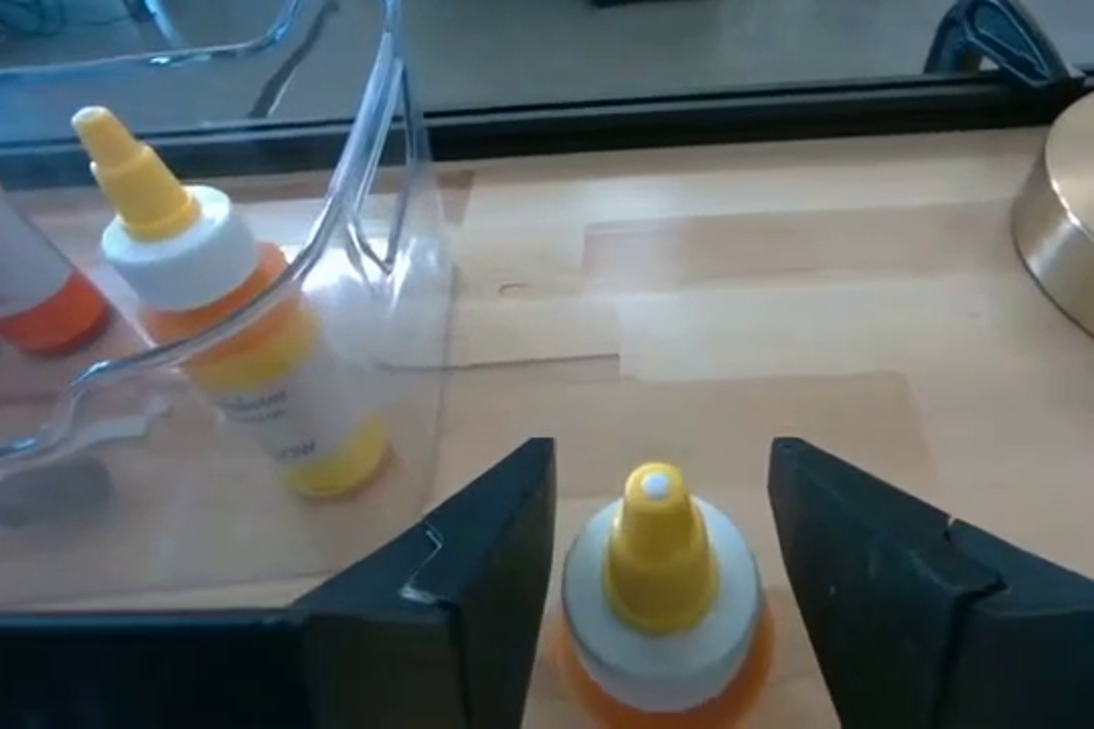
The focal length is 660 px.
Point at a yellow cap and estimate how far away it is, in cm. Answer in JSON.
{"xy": [157, 205], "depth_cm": 13.2}
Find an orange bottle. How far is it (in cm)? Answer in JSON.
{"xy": [39, 304], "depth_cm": 23.6}
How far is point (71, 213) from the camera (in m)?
0.32
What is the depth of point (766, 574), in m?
0.18
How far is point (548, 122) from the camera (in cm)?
31.8
